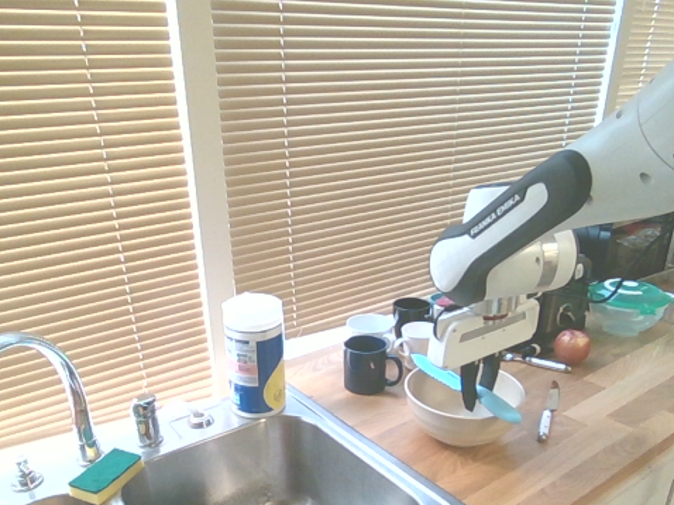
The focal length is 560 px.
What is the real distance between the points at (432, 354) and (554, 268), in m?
0.207
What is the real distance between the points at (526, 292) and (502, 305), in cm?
9.4
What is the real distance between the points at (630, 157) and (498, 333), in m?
0.398
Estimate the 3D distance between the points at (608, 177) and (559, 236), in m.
0.188
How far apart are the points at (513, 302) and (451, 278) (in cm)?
18.0
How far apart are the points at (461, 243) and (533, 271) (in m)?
0.098
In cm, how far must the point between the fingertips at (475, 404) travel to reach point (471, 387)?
5.1
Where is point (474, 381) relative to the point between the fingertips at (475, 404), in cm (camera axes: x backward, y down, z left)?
4.0, -3.9, 1.7
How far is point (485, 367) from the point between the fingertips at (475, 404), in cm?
6.6
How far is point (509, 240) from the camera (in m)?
0.574
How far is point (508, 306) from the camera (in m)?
0.786
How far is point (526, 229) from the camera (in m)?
0.551
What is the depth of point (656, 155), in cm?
44.9
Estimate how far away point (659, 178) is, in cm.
45.9
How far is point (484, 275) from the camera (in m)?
0.639
